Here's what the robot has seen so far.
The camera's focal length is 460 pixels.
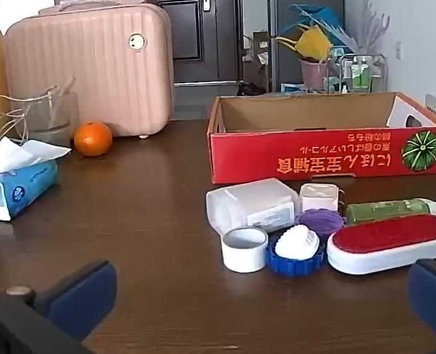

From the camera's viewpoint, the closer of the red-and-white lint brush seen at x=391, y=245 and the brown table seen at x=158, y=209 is the red-and-white lint brush.
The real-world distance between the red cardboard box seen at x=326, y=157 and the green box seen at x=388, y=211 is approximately 154 millimetres.
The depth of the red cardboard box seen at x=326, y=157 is 595 millimetres.
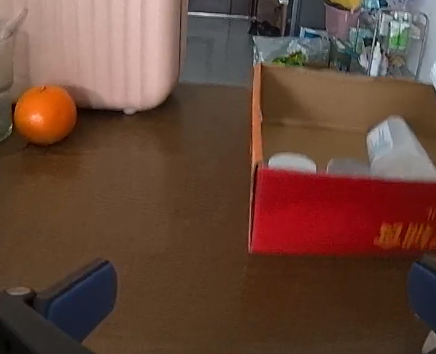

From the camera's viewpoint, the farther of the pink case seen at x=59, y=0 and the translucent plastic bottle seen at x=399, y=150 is the pink case.
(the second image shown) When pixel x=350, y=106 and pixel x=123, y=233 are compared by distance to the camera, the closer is pixel x=123, y=233.
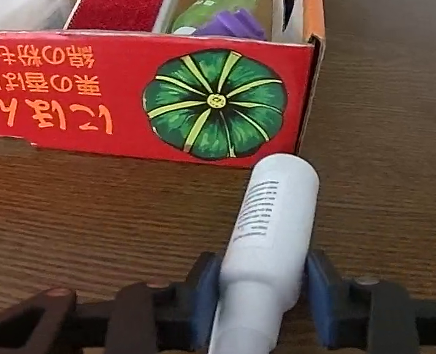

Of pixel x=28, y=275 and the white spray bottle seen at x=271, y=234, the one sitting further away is pixel x=28, y=275.
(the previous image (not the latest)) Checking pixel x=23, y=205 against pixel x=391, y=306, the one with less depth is pixel x=391, y=306.
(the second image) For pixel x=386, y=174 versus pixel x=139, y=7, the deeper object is pixel x=139, y=7.
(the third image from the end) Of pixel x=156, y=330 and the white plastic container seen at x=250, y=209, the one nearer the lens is pixel x=156, y=330.
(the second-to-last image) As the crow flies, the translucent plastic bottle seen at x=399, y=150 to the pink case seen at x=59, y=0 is 360 millimetres.
